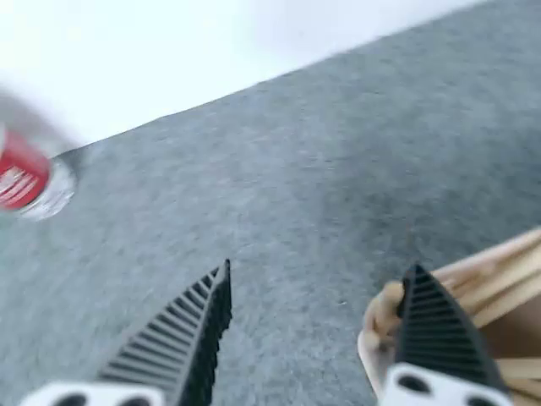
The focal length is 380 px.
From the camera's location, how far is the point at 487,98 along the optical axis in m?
0.283

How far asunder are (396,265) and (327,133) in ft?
0.366

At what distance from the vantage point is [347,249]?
10.89 inches

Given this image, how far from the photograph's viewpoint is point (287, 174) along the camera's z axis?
299 mm

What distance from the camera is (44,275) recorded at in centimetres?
29.8

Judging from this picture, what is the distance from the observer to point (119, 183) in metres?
0.310

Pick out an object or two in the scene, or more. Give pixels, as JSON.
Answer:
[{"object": "bottle", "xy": [30, 178]}]

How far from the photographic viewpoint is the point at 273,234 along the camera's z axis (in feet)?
0.942

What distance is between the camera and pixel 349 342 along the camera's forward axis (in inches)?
10.30

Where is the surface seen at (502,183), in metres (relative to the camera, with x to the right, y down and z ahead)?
(0.167, -0.011, 0.268)

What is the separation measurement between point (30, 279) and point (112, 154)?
115 mm

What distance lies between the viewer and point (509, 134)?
27.4 cm

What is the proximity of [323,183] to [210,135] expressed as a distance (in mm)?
101

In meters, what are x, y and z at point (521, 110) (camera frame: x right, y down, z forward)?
(0.187, -0.063, 0.276)

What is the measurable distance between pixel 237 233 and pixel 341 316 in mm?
95
